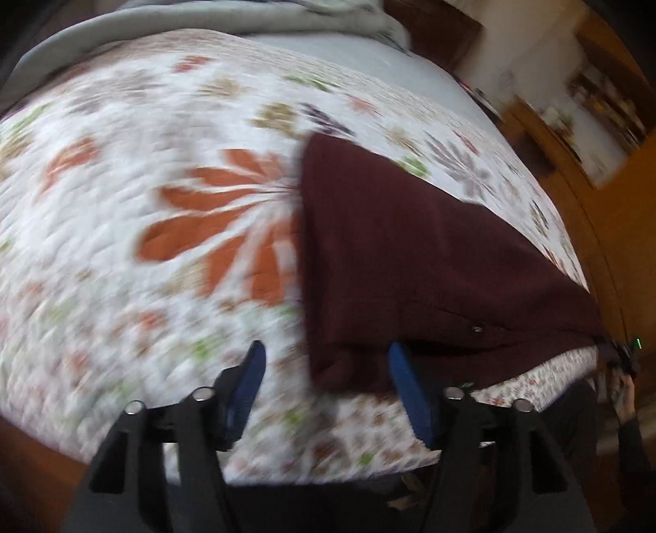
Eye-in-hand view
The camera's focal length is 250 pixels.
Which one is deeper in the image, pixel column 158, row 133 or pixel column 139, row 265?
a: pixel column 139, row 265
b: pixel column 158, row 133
b: pixel column 158, row 133
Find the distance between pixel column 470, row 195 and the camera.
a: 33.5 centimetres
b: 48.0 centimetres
a: 33.5 centimetres
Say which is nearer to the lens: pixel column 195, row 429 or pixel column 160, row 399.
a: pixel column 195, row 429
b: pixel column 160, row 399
a: pixel column 195, row 429
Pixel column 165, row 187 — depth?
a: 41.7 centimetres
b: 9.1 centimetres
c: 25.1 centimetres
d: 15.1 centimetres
d: 15.1 centimetres
